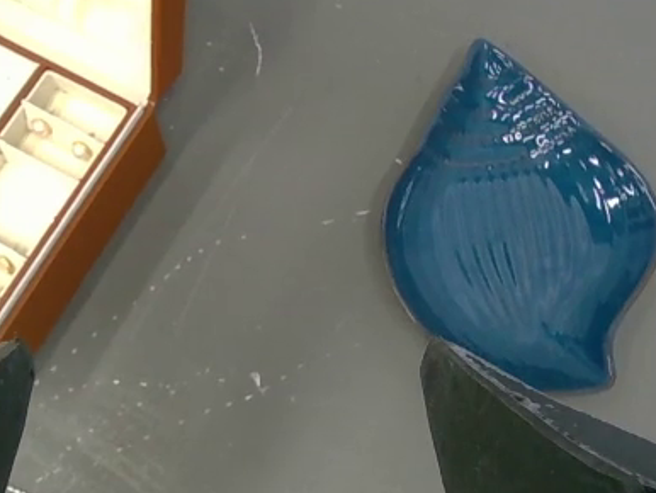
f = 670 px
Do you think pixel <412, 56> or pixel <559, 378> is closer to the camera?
pixel <559, 378>
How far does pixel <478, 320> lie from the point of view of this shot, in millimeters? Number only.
390
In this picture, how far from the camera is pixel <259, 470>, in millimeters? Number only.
366
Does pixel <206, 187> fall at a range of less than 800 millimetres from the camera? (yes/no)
Yes
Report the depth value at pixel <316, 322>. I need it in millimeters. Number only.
395
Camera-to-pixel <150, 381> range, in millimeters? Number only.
373
